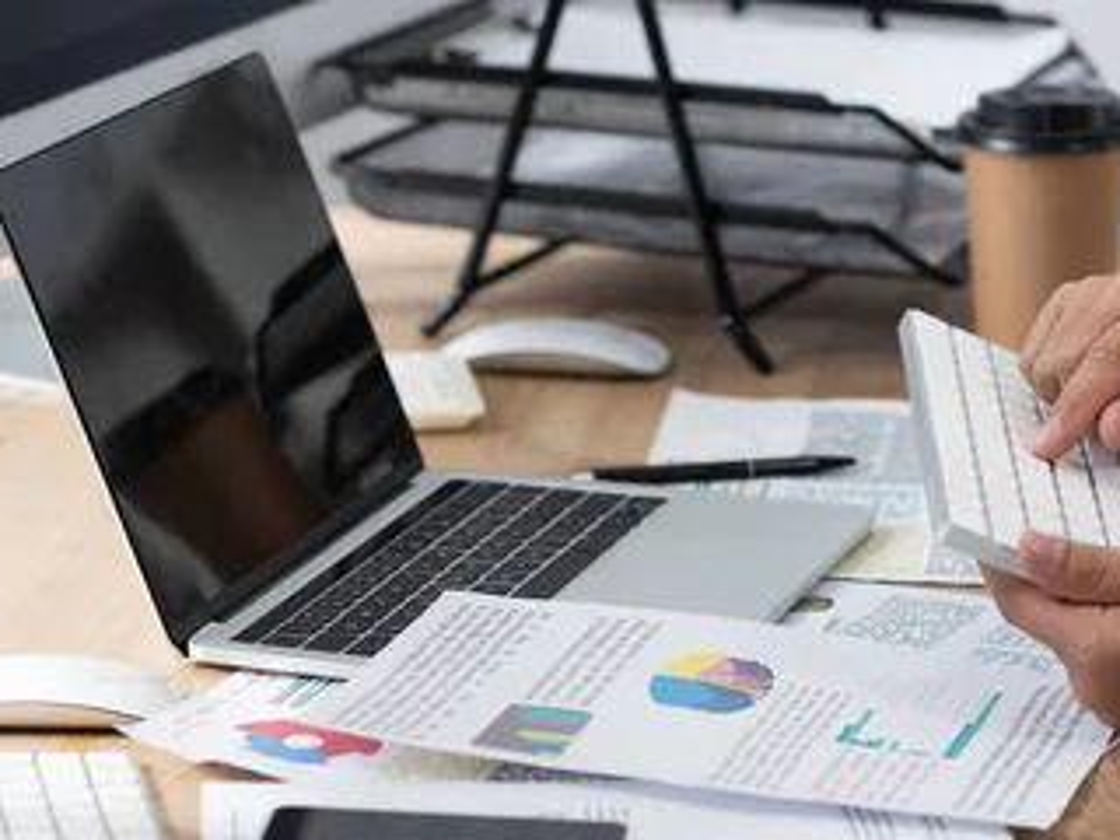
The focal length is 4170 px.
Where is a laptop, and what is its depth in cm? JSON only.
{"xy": [313, 414], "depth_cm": 180.0}
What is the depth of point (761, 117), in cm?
212.4
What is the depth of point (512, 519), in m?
1.81
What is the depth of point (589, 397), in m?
2.06
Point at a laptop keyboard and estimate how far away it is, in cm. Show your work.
Position in the image: (453, 561)
Edges: (239, 638), (659, 498)
Size in pixels = sqrt((659 - 239)**2 + (638 - 498)**2) = 443 px
True size ~ 18.7 cm
Depth = focal length * true size / size in pixels = 4170 * 18.7 / 443 = 176.0 cm
